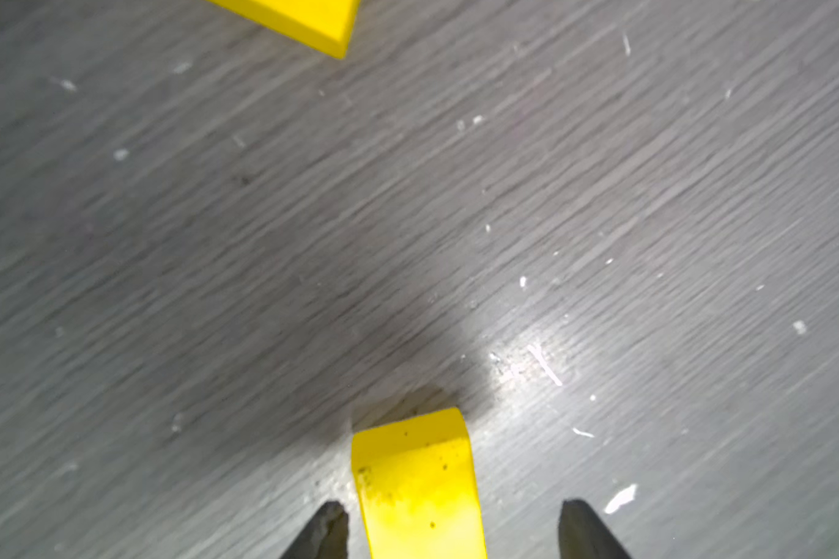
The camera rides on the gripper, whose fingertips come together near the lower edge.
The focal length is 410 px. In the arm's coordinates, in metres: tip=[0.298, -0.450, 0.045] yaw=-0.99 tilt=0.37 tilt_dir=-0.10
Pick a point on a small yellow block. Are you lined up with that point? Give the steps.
Small yellow block: at (424, 534)
Spot straight below the gripper: (438, 503)
Gap right in the image ≈ -0.004 m
Gap up in the image ≈ -0.008 m
Image right, in the arm's axes = (cos(yaw), sin(yaw)) = (cos(-0.99), sin(-0.99)) = (0.549, -0.836)
Image up, in the arm's axes = (-sin(yaw), cos(yaw)) = (0.836, 0.549)
Move = gap right * image right + gap up * image up = -0.004 * (0.549, -0.836) + (-0.008) * (0.836, 0.549) = (-0.009, -0.001) m
New position = tip + move = (0.298, -0.450) + (-0.009, -0.001) = (0.289, -0.451) m
Length of the move = sqrt((-0.009)^2 + (-0.001)^2) = 0.009 m
Lined up (within 0.02 m)? 0.009 < 0.02, so yes
